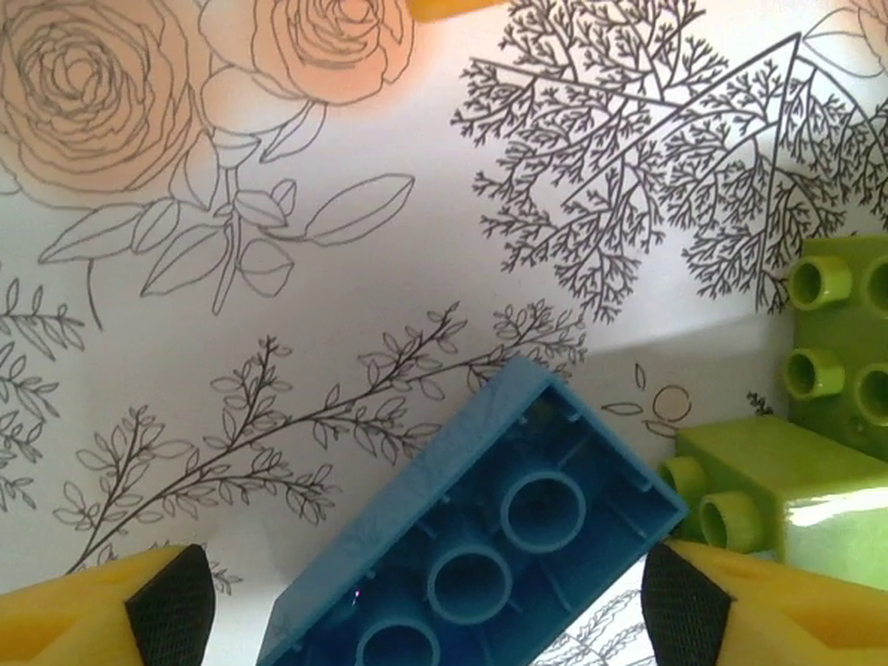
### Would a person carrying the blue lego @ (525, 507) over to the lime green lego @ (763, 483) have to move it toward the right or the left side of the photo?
right

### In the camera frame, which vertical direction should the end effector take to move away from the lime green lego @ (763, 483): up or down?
down

